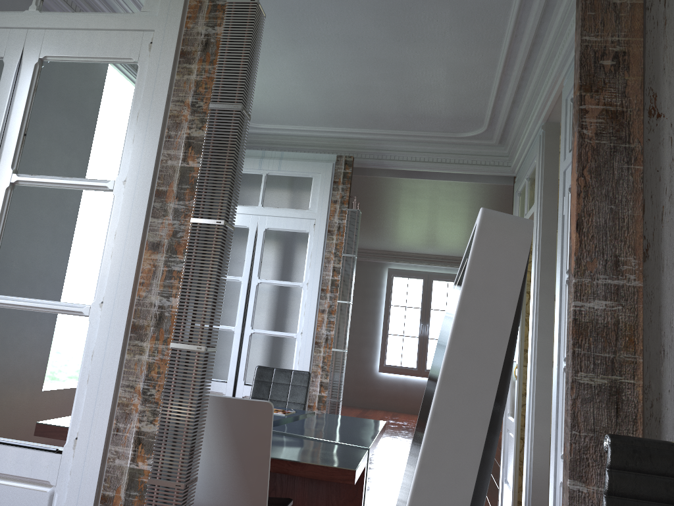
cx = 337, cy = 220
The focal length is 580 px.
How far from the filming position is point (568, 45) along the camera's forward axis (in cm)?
307

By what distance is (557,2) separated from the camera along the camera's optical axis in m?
3.01

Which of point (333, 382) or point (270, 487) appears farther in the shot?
point (333, 382)

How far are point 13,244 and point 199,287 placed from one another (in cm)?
70

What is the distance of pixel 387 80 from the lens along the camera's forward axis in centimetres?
414

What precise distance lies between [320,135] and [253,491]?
3688mm

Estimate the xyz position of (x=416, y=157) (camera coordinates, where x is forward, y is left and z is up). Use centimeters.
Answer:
(537, -73, 58)

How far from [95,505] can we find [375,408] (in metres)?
9.69

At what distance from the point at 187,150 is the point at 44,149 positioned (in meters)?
0.57

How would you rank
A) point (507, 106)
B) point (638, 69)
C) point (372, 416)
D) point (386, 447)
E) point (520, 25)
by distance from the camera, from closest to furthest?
point (638, 69) < point (520, 25) < point (507, 106) < point (386, 447) < point (372, 416)

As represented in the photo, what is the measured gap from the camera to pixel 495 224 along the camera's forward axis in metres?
0.24

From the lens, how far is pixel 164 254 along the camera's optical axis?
1.90m

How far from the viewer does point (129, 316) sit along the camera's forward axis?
190 cm

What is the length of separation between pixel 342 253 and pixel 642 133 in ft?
11.4

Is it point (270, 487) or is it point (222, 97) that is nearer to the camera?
point (222, 97)

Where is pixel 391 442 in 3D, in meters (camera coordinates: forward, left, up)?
(7.33, -0.68, -2.79)

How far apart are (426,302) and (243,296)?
6.65 metres

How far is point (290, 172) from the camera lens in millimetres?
5251

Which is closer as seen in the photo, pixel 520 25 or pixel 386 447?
pixel 520 25

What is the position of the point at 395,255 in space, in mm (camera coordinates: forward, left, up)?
(11444, -1157, -698)

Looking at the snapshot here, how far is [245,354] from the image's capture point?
4.95 meters

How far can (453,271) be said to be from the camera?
445 inches

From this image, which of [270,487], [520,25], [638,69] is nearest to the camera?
[638,69]
